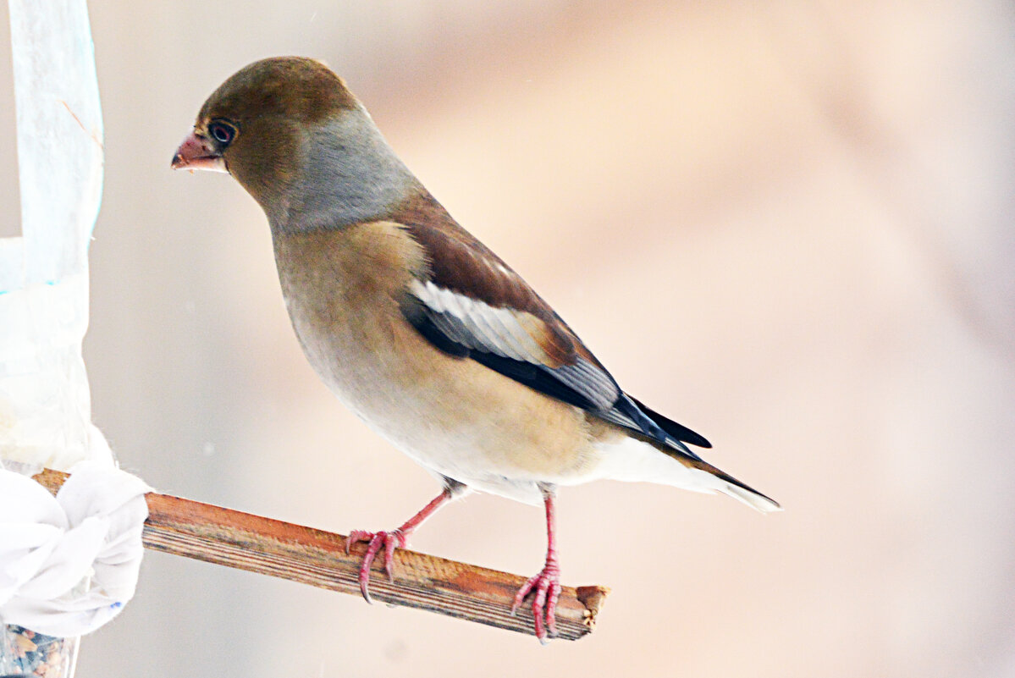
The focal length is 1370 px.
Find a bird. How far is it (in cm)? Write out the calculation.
Pixel: (425, 321)
Endpoints: (223, 82), (760, 509)
Span in the image = √((760 - 223)² + (509 - 82)²) = 686 px
Physical span ≈ 15.7 cm
Depth = focal length × physical span / span in the image = 1370 × 15.7 / 686 = 31.4 cm
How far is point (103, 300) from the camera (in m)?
0.411
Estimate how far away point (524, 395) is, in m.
0.312
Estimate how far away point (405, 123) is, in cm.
41.3
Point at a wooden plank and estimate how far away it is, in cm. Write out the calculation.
Pixel: (343, 570)
Endpoints: (35, 477), (595, 623)
Span in the image = √((595 - 35)² + (623 - 477)²) = 579 px
Physical span ≈ 12.6 cm
Depth = focal length × physical span / span in the image = 1370 × 12.6 / 579 = 29.8 cm
